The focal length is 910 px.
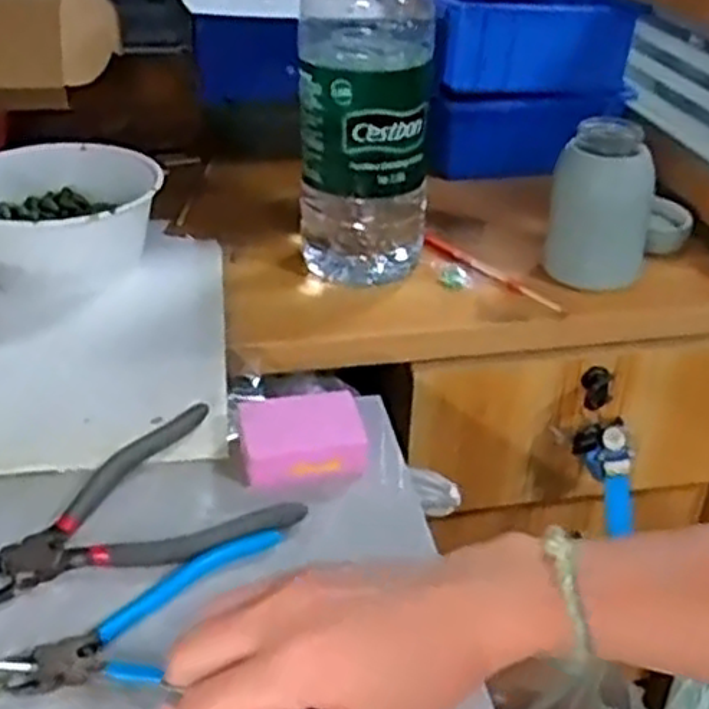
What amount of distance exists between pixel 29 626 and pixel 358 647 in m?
0.193

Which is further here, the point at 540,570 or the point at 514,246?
the point at 514,246

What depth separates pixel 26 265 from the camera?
27.20 inches

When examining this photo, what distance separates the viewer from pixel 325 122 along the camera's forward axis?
67.6 cm

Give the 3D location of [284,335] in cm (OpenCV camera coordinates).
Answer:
(-5.3, -1.5, 68.5)

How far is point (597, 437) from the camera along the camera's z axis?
73.5 centimetres

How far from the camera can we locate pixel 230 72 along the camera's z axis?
32.55 inches

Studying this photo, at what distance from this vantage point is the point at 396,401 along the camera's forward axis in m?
0.729

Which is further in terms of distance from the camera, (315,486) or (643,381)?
(643,381)

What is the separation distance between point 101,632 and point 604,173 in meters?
0.496

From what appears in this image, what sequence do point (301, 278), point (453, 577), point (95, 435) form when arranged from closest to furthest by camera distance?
point (453, 577) < point (95, 435) < point (301, 278)

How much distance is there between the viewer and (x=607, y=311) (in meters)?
0.719

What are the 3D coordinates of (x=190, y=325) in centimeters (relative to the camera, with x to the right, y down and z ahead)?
(-12.2, -2.2, 67.7)

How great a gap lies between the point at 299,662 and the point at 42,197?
56.7cm

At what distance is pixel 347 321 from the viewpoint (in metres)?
0.706

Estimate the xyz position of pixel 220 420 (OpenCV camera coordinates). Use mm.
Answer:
(-87, 42, 594)

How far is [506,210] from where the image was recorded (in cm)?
88.4

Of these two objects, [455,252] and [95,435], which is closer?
[95,435]

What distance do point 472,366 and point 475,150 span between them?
309 millimetres

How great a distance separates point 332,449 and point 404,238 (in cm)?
26.5

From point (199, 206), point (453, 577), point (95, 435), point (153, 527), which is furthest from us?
point (199, 206)

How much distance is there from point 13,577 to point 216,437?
0.150m

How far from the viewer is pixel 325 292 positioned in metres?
0.734
